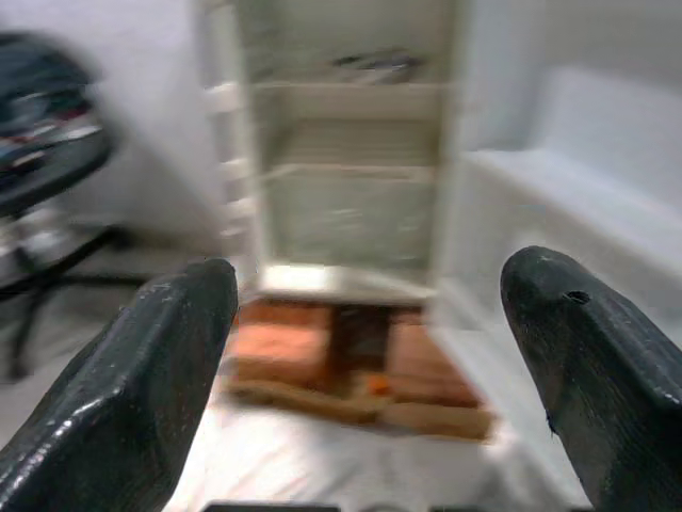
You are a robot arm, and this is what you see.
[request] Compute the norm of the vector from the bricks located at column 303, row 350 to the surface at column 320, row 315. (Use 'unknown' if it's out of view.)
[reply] Approx. 9.0 centimetres
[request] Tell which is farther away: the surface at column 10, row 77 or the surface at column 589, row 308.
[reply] The surface at column 10, row 77
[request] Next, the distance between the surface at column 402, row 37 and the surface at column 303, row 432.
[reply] Approx. 91.9 centimetres
